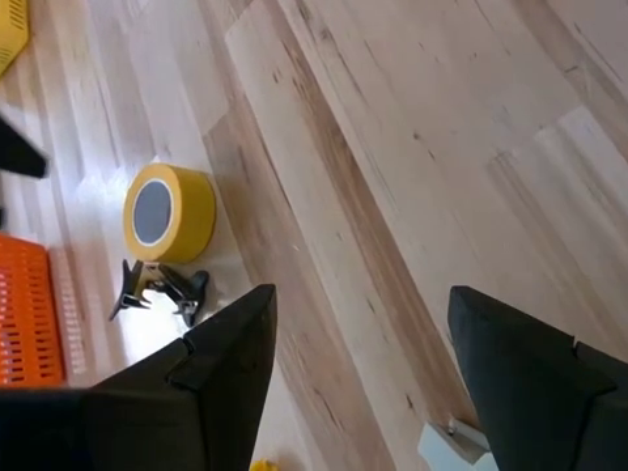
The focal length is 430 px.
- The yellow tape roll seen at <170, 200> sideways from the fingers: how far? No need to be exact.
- left by 10 cm
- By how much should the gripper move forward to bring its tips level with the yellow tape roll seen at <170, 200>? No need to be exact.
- around 14 cm
